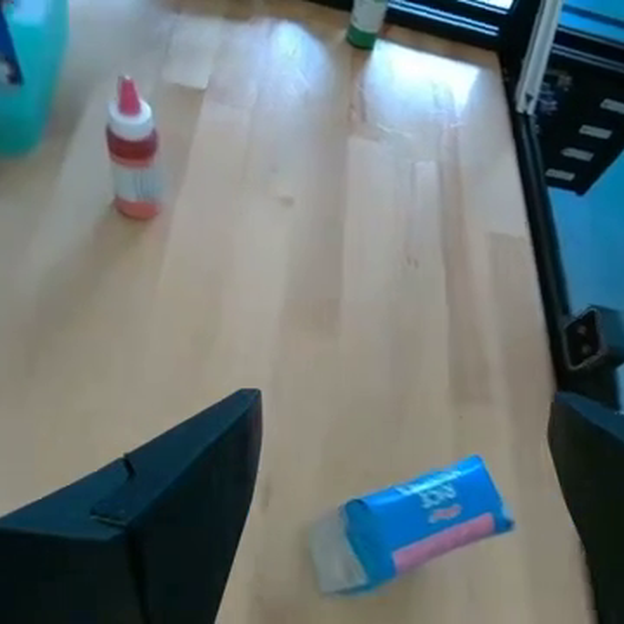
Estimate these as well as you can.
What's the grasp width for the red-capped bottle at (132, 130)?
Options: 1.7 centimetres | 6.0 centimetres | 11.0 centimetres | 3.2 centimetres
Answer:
3.2 centimetres
